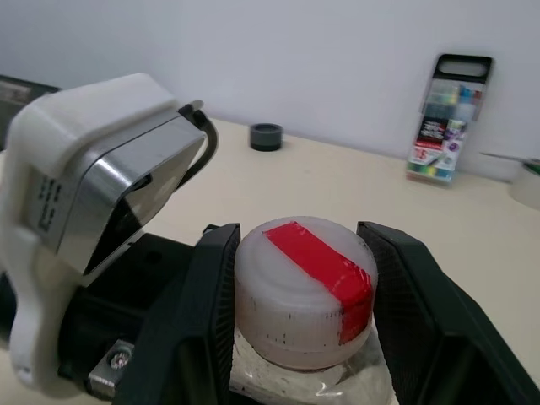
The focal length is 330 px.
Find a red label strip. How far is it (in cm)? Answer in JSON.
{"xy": [348, 282], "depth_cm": 7.6}
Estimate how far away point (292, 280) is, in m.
0.08
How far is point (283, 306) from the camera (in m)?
0.07
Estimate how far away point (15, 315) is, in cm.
11.1
